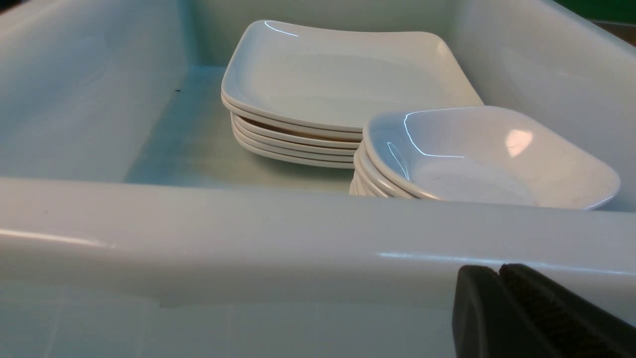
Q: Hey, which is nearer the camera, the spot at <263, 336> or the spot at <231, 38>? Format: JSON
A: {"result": "spot at <263, 336>"}
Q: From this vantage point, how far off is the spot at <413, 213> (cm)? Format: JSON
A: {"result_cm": 12.8}
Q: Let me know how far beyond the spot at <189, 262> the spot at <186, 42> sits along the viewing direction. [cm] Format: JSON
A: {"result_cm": 40.6}
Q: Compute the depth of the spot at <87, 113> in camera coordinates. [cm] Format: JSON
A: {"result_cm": 32.9}
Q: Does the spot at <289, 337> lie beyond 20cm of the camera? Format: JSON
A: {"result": false}
